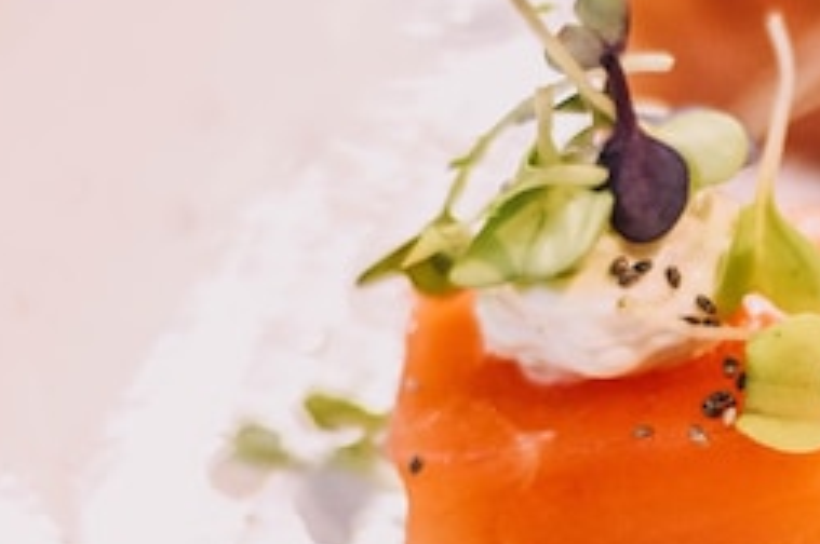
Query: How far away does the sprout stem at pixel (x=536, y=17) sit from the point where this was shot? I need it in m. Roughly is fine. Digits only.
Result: 0.29
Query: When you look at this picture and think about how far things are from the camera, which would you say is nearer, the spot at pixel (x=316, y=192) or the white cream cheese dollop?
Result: white cream cheese dollop
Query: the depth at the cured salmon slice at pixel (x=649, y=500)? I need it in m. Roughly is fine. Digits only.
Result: 0.29
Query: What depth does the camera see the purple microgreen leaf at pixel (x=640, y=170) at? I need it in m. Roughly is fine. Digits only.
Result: 0.28
